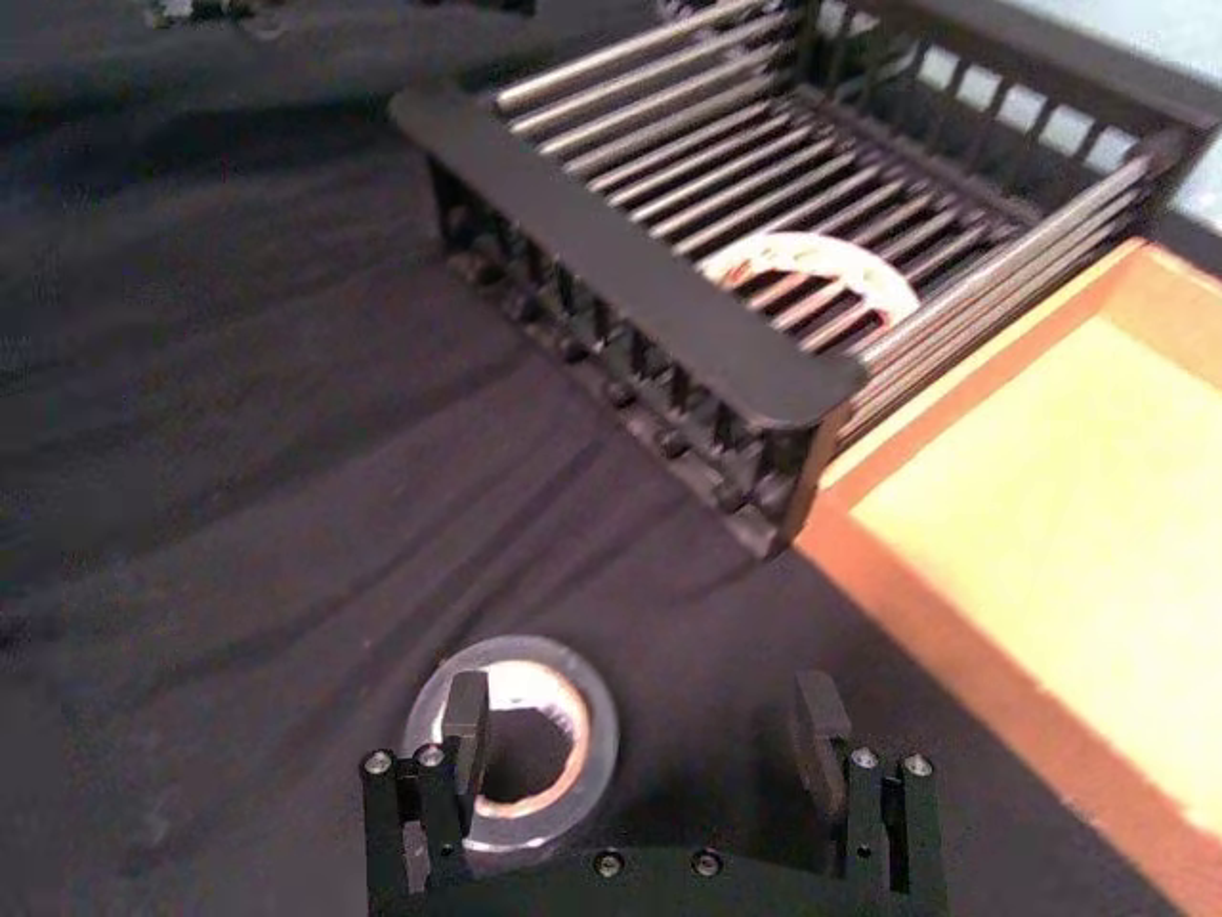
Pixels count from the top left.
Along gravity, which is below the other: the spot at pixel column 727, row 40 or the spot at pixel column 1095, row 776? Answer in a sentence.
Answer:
It's the spot at pixel column 1095, row 776.
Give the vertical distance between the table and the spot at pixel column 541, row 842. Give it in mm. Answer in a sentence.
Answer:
Its height is 23 millimeters.
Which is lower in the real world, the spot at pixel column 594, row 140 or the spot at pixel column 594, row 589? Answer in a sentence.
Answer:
The spot at pixel column 594, row 589 is lower.
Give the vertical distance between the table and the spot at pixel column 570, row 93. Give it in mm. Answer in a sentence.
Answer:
It's 62 millimeters up.
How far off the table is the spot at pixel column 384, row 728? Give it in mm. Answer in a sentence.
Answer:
It's 0 millimeters up.
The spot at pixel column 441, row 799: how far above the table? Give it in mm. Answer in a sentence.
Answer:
Its height is 98 millimeters.
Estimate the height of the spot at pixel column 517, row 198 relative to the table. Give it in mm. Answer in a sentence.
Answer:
Its height is 86 millimeters.
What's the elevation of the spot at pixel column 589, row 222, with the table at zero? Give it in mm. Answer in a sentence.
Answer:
Its height is 87 millimeters.
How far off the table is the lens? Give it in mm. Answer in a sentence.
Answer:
The camera is at 239 millimeters.
